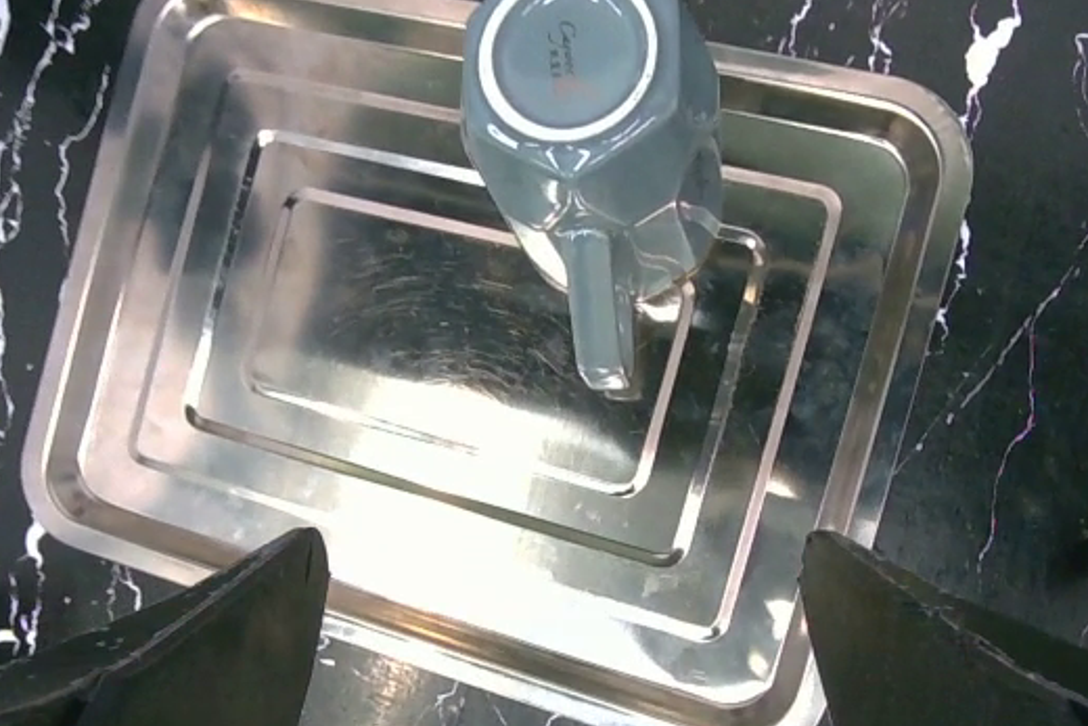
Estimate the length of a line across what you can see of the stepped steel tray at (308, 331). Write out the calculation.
True size: about 34.8 cm
Edges: (82, 220), (897, 447)
Size in pixels = sqrt((897 - 82)^2 + (447 - 220)^2) = 846 px
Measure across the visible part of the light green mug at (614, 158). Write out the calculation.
True size: about 7.0 cm
Edges: (504, 215), (718, 105)
Size in pixels = sqrt((718 - 504)^2 + (215 - 105)^2) = 241 px
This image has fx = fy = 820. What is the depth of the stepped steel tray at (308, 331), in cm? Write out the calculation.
Depth = focal length * true size / size in pixels = 820 * 34.8 / 846 = 33.7 cm
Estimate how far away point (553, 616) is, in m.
0.321
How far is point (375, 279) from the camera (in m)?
0.338
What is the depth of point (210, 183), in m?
0.352
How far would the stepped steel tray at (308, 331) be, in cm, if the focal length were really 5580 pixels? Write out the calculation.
Depth = focal length * true size / size in pixels = 5580 * 34.8 / 846 = 229.5 cm
